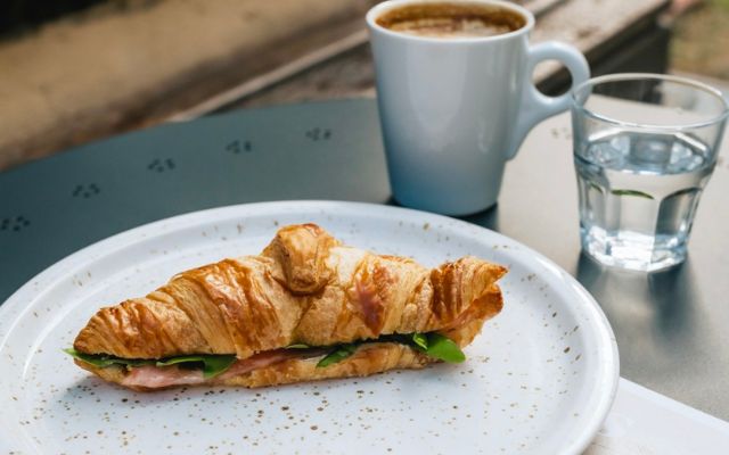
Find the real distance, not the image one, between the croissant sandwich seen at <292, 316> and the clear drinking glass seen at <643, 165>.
186 mm
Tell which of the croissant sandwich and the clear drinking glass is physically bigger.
the croissant sandwich
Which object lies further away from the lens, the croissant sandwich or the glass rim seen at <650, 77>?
the glass rim
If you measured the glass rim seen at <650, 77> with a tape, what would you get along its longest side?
74 mm
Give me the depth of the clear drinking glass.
631 mm
